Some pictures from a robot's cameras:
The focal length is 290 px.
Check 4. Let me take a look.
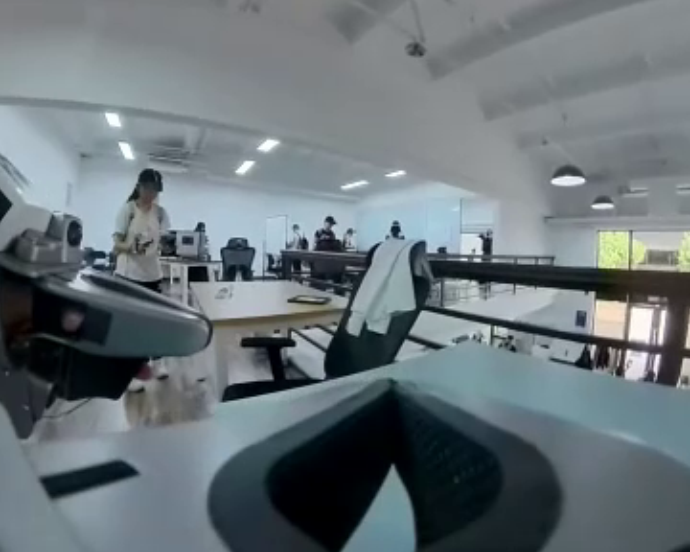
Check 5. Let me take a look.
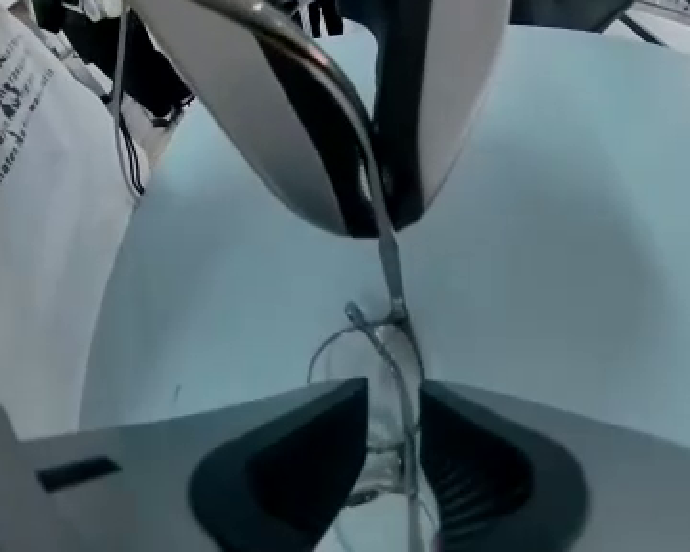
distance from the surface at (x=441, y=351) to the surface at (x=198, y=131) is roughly 29 cm
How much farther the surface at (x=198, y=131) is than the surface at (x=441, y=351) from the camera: 12 cm.
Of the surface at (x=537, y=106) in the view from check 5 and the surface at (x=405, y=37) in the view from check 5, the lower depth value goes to the surface at (x=405, y=37) in the view from check 5.
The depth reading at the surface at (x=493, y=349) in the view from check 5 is 13 cm.
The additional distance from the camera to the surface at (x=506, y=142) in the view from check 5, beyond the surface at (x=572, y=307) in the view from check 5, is 5 cm.
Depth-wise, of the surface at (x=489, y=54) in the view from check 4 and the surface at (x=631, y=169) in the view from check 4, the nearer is the surface at (x=489, y=54) in the view from check 4.
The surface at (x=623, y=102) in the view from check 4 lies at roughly 279 cm from the camera.
